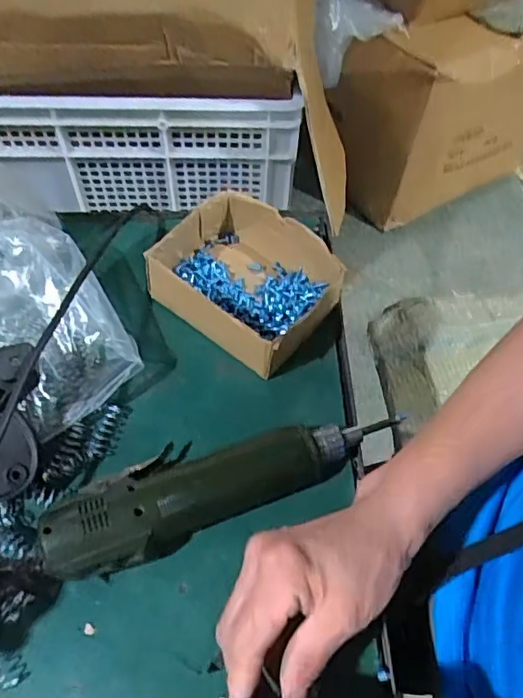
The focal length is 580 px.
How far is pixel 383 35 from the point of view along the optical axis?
104.6 cm

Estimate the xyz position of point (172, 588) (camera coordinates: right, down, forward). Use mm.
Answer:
(-57, 152, 371)

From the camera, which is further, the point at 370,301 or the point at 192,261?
the point at 370,301

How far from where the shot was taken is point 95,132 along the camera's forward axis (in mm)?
780

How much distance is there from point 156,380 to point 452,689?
0.292 m

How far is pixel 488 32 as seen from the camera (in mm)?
1093

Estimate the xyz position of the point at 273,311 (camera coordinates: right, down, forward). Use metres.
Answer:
(0.010, -0.030, 0.466)

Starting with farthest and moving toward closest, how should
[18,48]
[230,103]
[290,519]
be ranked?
1. [230,103]
2. [18,48]
3. [290,519]

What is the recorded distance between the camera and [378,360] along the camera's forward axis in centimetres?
68.1

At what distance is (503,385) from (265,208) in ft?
0.743

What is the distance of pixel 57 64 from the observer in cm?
66.5

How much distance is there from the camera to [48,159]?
801mm

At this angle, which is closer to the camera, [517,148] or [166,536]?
[166,536]

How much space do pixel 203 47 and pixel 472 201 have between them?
91.2 centimetres

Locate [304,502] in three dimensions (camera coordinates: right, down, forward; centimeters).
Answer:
(3.0, 10.6, 40.3)

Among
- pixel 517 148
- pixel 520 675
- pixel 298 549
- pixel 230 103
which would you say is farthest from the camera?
pixel 517 148

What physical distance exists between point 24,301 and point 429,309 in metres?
0.438

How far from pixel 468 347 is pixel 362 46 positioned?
26.89 inches

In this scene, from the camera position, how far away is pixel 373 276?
1.338 meters

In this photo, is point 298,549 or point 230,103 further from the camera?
point 230,103

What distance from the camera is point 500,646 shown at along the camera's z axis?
1.138 feet

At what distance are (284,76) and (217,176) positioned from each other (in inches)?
7.73

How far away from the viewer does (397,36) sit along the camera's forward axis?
40.89 inches
